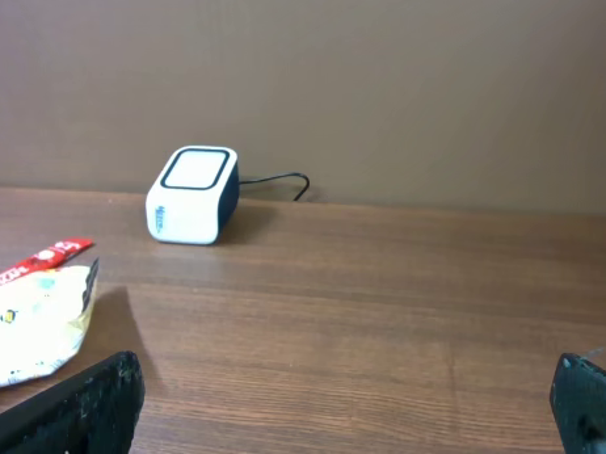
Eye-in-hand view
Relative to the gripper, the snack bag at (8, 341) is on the left.
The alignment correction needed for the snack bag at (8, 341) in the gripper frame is 25 centimeters to the left and 14 centimeters down.
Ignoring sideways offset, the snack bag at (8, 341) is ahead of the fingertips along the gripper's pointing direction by 17 centimeters.
